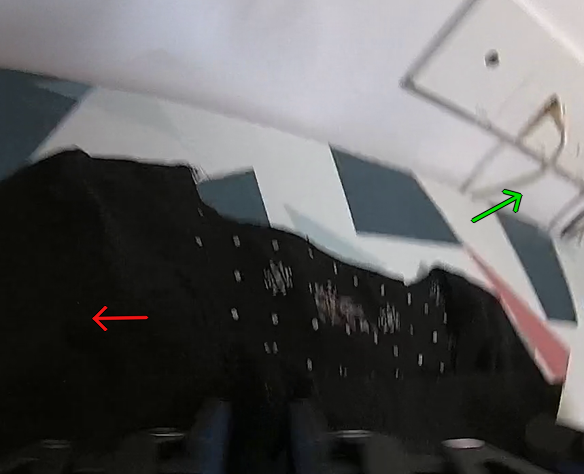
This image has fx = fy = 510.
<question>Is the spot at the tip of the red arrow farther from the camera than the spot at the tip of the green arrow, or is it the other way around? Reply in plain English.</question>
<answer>Looks like the spot at the tip of the green arrow.</answer>
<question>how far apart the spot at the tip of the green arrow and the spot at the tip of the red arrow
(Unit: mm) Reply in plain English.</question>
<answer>Straight line: 406 millimeters.</answer>
